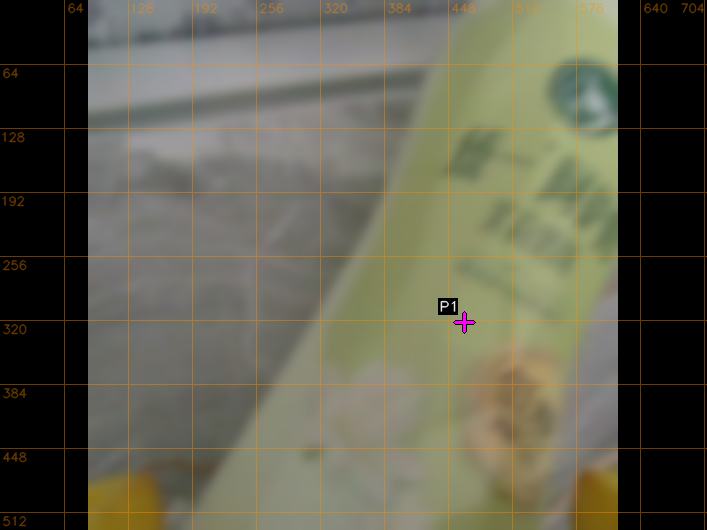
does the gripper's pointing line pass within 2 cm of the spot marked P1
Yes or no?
No

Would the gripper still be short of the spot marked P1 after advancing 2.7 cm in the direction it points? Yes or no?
No

